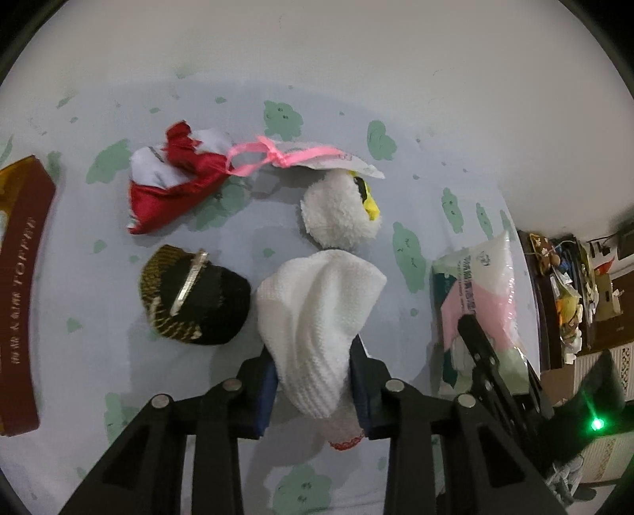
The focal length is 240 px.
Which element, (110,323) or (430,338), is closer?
(110,323)

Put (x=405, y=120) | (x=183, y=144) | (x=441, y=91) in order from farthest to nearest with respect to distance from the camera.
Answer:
(x=405, y=120)
(x=441, y=91)
(x=183, y=144)

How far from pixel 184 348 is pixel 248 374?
0.084 m

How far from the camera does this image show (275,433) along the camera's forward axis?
142mm

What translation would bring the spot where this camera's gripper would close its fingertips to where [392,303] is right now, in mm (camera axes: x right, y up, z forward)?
(70, 7, 74)

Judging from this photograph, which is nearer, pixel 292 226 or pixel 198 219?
pixel 198 219

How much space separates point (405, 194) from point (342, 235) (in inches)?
5.01

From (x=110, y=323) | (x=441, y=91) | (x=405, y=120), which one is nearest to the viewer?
(x=110, y=323)

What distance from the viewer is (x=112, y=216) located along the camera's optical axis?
143 millimetres

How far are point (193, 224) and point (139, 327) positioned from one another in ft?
0.280

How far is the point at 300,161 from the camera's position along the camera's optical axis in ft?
0.471

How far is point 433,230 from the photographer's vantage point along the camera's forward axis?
0.252 metres

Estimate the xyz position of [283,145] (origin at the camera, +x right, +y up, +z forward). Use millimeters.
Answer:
(-29, 123, 211)

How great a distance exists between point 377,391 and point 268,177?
18.6cm

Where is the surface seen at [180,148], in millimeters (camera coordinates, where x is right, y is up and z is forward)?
(-96, 90, 142)

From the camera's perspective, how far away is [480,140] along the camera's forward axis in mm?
307

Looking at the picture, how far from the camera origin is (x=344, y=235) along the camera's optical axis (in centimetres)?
17.6

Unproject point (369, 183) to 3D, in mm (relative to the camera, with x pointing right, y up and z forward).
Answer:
(59, 92, 237)

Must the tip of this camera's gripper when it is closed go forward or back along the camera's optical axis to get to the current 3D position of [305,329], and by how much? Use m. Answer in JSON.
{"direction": "back", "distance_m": 0.029}

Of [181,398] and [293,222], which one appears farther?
[293,222]

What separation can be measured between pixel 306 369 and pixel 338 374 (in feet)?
0.044

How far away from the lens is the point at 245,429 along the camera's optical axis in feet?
0.204

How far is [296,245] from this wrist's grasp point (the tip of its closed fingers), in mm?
82

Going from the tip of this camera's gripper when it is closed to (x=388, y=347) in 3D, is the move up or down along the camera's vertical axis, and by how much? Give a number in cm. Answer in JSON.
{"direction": "down", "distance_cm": 2.8}

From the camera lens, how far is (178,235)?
0.160 meters

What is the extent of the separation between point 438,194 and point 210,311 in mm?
294

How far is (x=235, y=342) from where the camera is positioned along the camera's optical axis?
0.504ft
